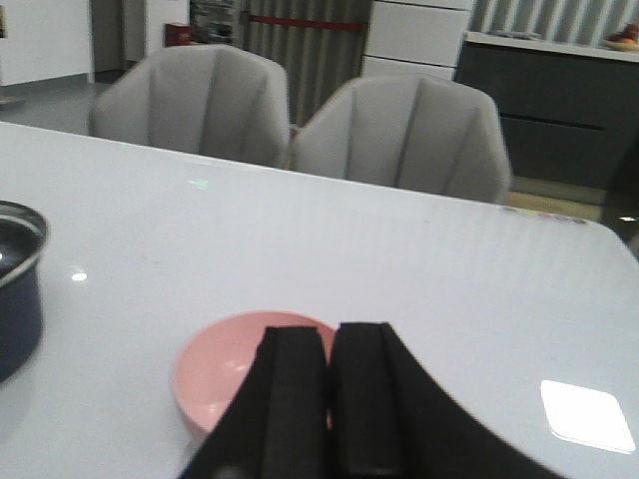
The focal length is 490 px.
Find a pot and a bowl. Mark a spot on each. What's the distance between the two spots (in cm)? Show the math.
Pot: at (23, 227), depth ~ 43.6 cm
Bowl: at (214, 363), depth ~ 39.0 cm
Difference in the image plane ~ 20.7 cm
Depth difference = 43.6 - 39.0 = 4.6 cm
Total distance = sqrt(difference in the image plane**2 + depth difference**2) = sqrt(20.7**2 + 4.6**2) = 21.2 cm
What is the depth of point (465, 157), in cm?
107.7
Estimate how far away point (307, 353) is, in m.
0.10
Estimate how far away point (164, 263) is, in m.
0.58
